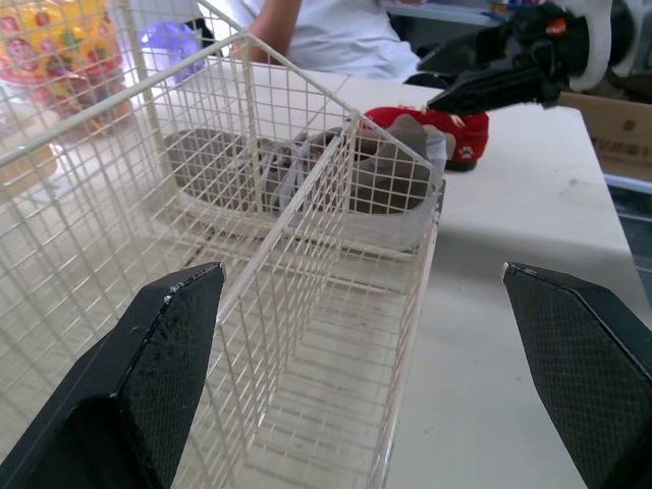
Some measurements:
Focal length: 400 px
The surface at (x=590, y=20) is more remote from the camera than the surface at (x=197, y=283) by 6.7 in.
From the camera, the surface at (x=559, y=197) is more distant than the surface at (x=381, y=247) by 3.1 in.
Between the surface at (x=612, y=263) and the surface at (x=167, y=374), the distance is 15.4 in.
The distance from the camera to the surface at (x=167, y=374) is 2.6 in.
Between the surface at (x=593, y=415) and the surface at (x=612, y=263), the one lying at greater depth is the surface at (x=612, y=263).
